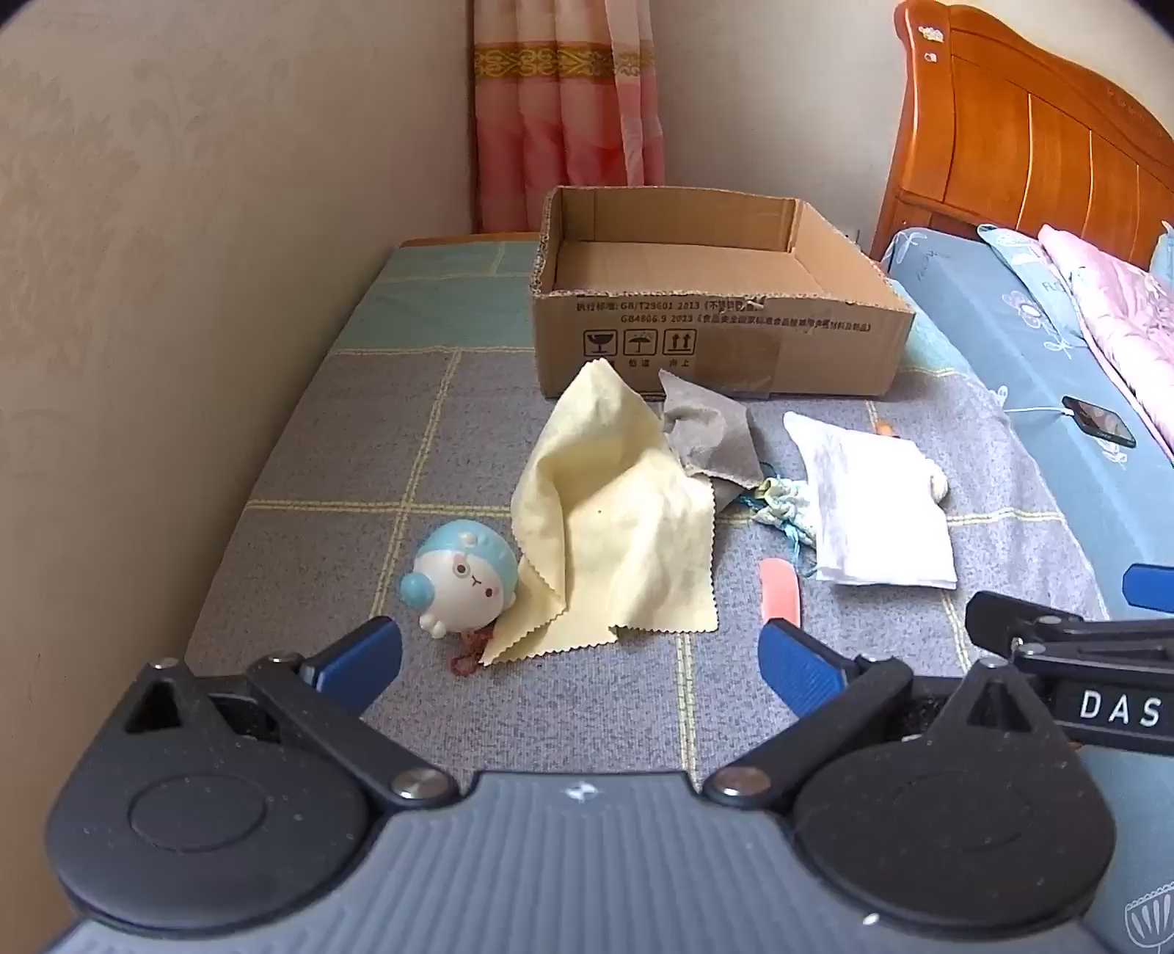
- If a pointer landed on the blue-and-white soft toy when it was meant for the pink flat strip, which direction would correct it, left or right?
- right
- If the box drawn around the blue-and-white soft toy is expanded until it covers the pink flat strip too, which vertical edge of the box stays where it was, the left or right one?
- left
